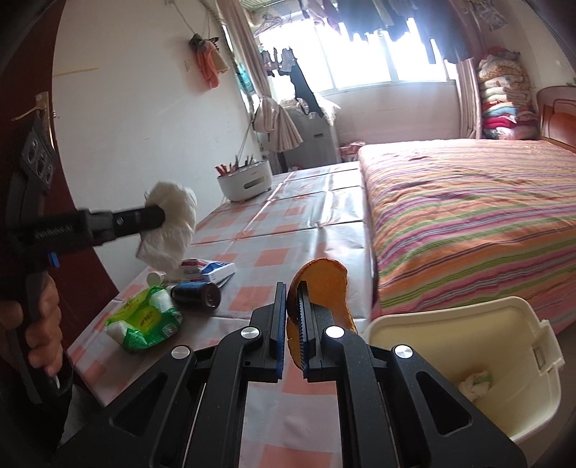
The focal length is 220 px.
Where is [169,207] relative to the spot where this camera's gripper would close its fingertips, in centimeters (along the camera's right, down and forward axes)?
(-9.8, -6.0, 3.0)

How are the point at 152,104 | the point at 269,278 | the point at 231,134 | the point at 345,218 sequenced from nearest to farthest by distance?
the point at 269,278 → the point at 345,218 → the point at 152,104 → the point at 231,134

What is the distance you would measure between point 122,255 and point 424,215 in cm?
90.1

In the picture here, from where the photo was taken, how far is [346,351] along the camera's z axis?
6.7cm

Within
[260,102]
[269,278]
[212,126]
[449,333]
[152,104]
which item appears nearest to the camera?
[449,333]

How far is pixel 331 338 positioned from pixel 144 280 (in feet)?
1.79

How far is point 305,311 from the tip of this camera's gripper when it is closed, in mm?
36

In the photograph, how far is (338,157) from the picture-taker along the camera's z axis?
7.249 feet

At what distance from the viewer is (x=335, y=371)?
0.218ft

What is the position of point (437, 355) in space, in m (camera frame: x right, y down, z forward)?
(0.180, 0.145, 0.195)

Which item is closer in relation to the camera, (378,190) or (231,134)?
(378,190)

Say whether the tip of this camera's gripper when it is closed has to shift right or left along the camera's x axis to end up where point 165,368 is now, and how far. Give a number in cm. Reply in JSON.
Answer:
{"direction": "left", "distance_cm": 4.2}

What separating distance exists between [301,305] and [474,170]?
2.536 feet

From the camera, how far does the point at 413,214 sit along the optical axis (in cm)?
39.9

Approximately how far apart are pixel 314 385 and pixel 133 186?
867mm

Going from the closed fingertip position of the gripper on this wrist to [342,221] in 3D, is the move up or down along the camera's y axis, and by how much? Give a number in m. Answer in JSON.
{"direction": "up", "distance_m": 0.068}

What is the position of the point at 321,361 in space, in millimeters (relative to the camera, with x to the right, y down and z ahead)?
(11, 45, 69)

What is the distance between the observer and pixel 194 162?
1.02 m

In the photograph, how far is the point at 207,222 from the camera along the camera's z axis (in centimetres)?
73.8

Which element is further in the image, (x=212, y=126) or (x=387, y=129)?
(x=387, y=129)

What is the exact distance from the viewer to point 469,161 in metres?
0.62

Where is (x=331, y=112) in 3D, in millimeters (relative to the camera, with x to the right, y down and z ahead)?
(418, -1249, 1970)

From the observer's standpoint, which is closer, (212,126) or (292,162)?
(212,126)

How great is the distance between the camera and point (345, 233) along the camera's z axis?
1.369ft

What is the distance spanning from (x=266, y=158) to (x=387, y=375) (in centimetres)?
198.6

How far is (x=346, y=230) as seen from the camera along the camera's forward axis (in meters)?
0.43

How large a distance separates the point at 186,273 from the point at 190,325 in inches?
4.09
